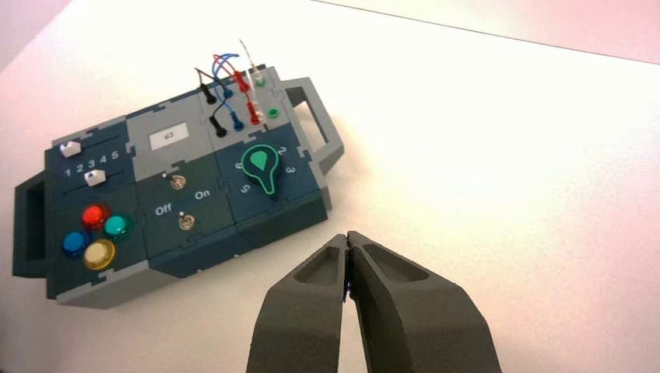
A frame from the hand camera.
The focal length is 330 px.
distance from camera to the knob at (262, 167)? A rough figure will do.
=> 36 cm.
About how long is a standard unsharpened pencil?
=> About 19 centimetres
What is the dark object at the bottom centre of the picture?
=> It is my gripper, with its two dark fingers close together.
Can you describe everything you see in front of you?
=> A dark blue and grey control box with handles at both ends sits on a pale, plain surface. It has coloured buttons, sliders, toggle switches, a green dial and several plugged-in wires. My dark gripper fingers are at the bottom of the picture, and the right side of the surface is empty.
Which would the camera see as farther away: the point at (490, 221) or the point at (163, 256)?
=> The point at (490, 221).
Which one is closer to the lens, the point at (451, 332) or the point at (202, 224), in this image?
=> The point at (451, 332).
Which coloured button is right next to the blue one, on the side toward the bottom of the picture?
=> The yellow button is next to the blue one, just below and to its right.
